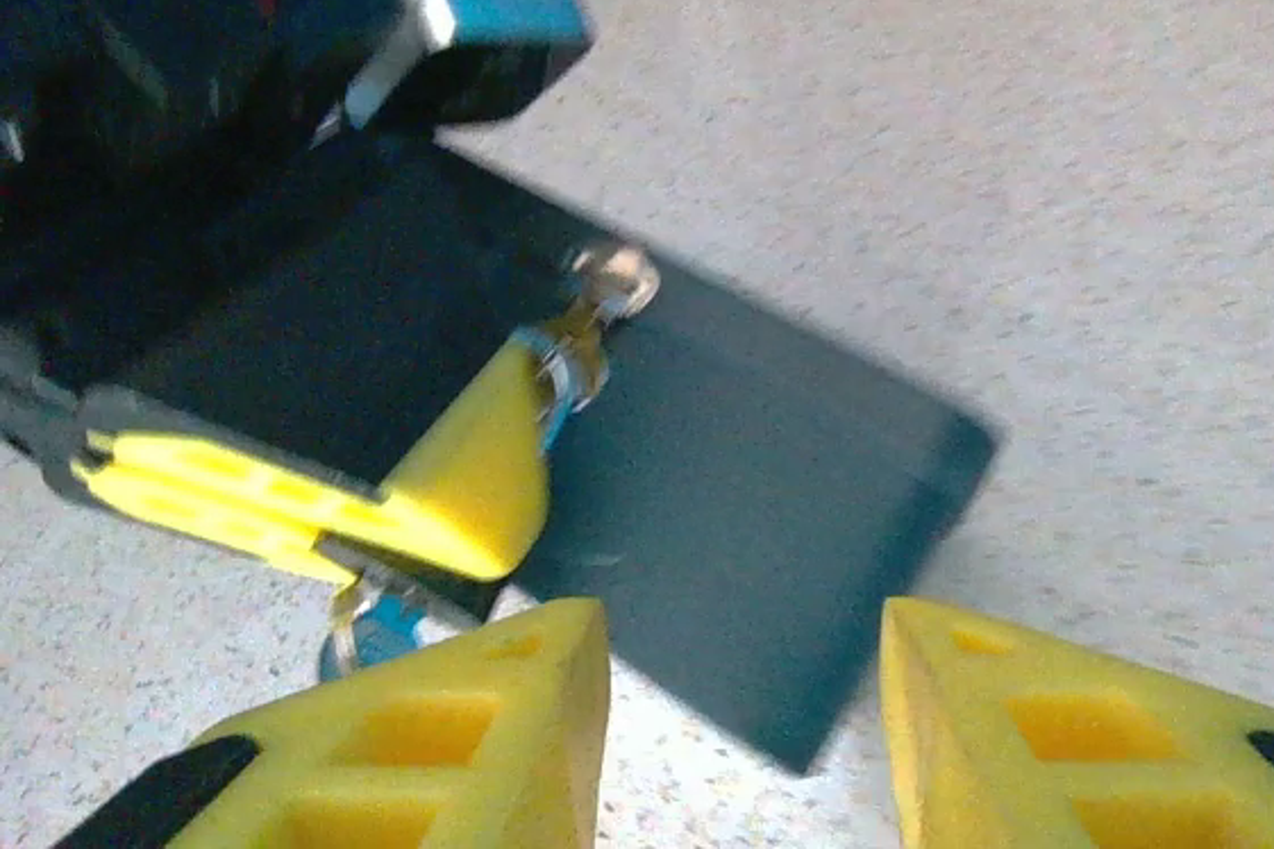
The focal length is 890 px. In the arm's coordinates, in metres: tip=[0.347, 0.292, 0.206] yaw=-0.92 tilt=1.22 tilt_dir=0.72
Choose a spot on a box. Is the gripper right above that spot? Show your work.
Box: pixel (750, 464)
Spot straight below the gripper: below the picture
Offset right in the picture ≈ -0.008 m
Offset up in the picture ≈ 0.056 m
Picture right, in the arm's axes = (cos(yaw), sin(yaw)) = (cos(-0.92), sin(-0.92)) = (0.606, -0.796)
Picture up, in the arm's axes = (-sin(yaw), cos(yaw)) = (0.796, 0.606)
Move = offset right × picture right + offset up × picture up = -0.008 × (0.606, -0.796) + 0.056 × (0.796, 0.606) = (0.040, 0.040) m
New position = tip + move = (0.347, 0.292) + (0.040, 0.040) = (0.387, 0.332) m
Length of the move = √(0.040² + 0.040²) = 0.057 m
Lined up (within 0.02 m)? 0.057 ≥ 0.02, so no
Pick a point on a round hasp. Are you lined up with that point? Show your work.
Round hasp: pixel (612, 282)
Spot straight below the gripper: below the picture
Offset right in the picture ≈ -0.034 m
Offset up in the picture ≈ 0.097 m
Picture right, in the arm's axes = (cos(yaw), sin(yaw)) = (cos(-0.92), sin(-0.92)) = (0.606, -0.796)
Picture up, in the arm's axes = (-sin(yaw), cos(yaw)) = (0.796, 0.606)
Move = offset right × picture right + offset up × picture up = -0.034 × (0.606, -0.796) + 0.097 × (0.796, 0.606) = (0.057, 0.086) m
New position = tip + move = (0.347, 0.292) + (0.057, 0.086) = (0.404, 0.378) m
Length of the move = √(0.057² + 0.086²) = 0.103 m
Lined up (within 0.02 m)? 0.103 ≥ 0.02, so no
